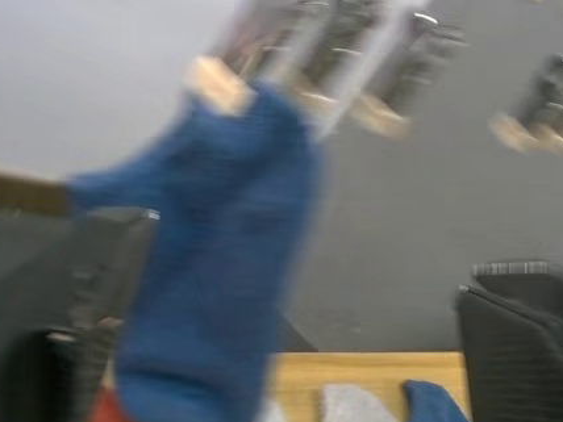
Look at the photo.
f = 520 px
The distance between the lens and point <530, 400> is 7.6 cm.
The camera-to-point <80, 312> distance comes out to 6.5 cm.
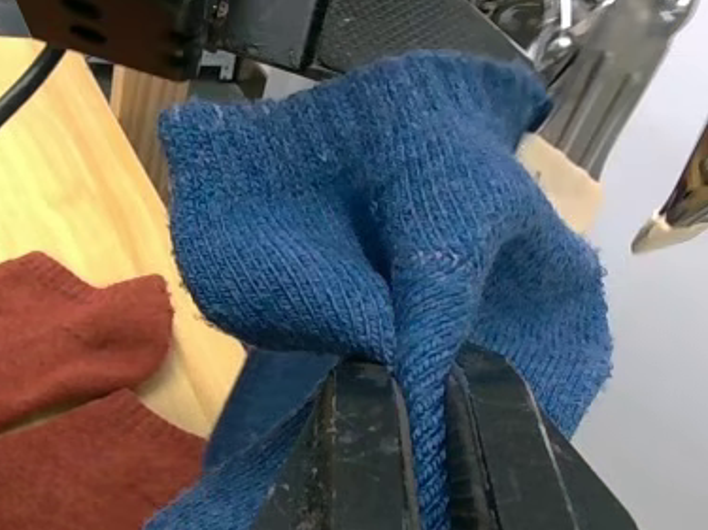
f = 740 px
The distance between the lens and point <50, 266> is 34.8 cm.
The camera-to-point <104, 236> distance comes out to 39.1 cm.
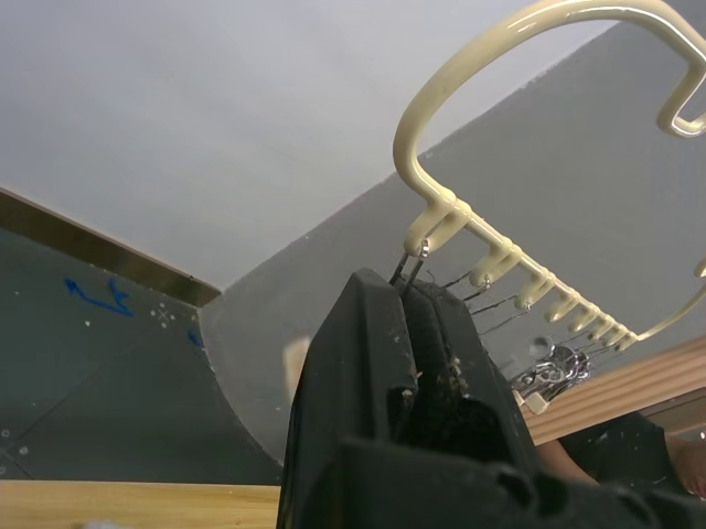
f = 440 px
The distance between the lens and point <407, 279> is 9.0 cm.
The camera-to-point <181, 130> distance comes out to 76.0 cm.
